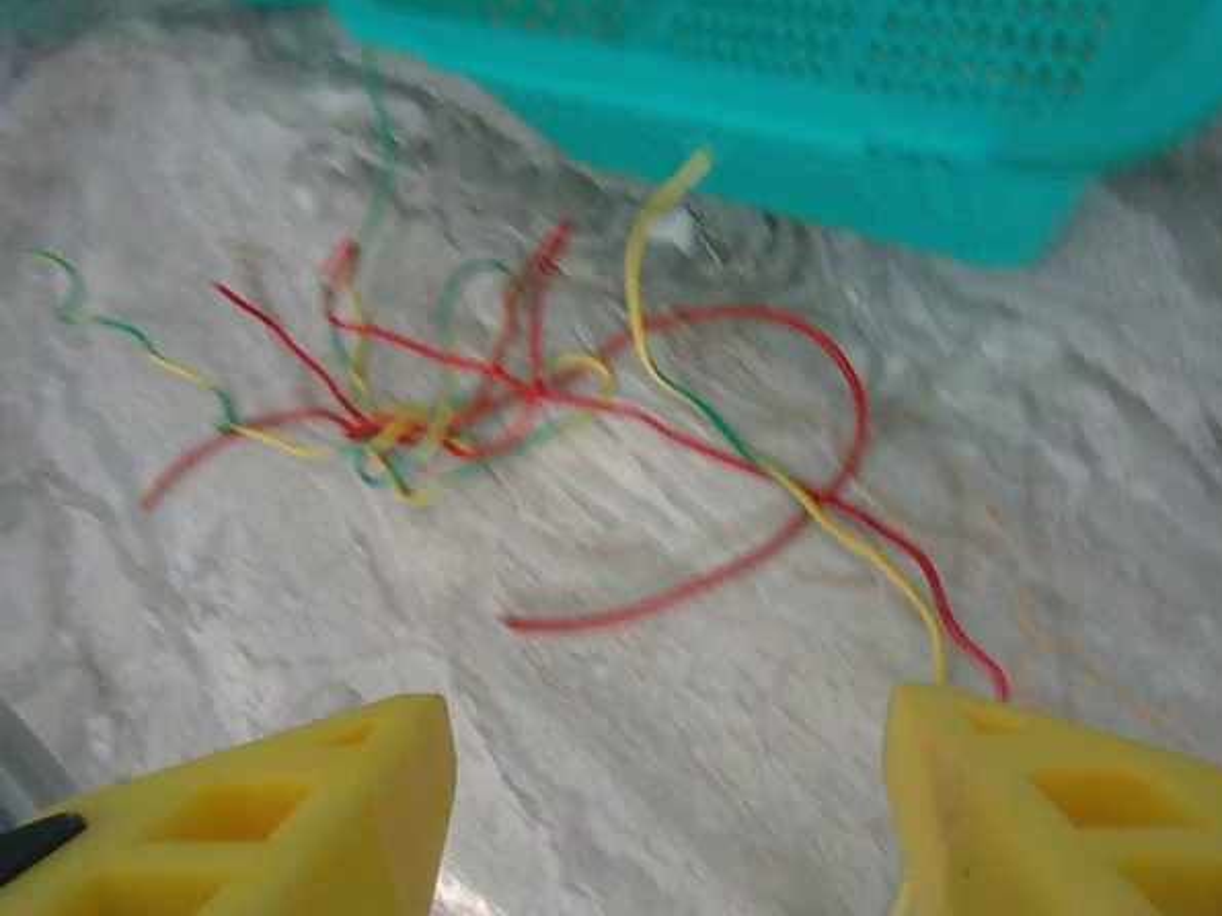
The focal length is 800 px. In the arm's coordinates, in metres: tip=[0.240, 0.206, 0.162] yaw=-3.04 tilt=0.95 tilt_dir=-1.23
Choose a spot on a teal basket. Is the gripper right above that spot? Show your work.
Teal basket: pixel (1019, 44)
Going straight down, the gripper lands at: (843, 781)
Error right in the image ~ 0.094 m
Error up in the image ~ 0.239 m
Image right, in the arm's axes = (cos(yaw), sin(yaw)) = (cos(-3.04), sin(-3.04)) = (-0.995, -0.101)
Image up, in the arm's axes = (-sin(yaw), cos(yaw)) = (0.101, -0.995)
Move = error right * image right + error up * image up = 0.094 * (-0.995, -0.101) + 0.239 * (0.101, -0.995) = (-0.069, -0.247) m
Goal = tip + move = (0.240, 0.206) + (-0.069, -0.247) = (0.171, -0.041) m
Length of the move = sqrt((-0.069)**2 + (-0.247)**2) = 0.256 m
Lined up (within 0.02 m)? 0.256 >= 0.02, so no
